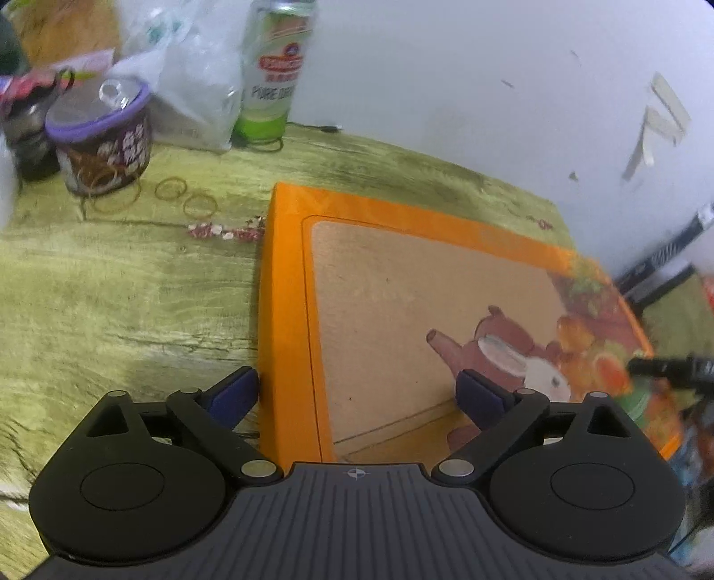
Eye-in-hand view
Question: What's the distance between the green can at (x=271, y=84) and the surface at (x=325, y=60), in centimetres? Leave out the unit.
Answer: 8.1

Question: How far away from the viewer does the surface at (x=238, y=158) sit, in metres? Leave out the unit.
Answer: 0.300

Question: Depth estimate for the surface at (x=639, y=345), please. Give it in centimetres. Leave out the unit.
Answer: 24.3

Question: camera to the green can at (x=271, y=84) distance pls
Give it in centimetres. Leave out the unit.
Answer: 25.9

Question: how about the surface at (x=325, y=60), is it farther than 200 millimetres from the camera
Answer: yep

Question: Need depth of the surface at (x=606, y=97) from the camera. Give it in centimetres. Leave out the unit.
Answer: 31.2

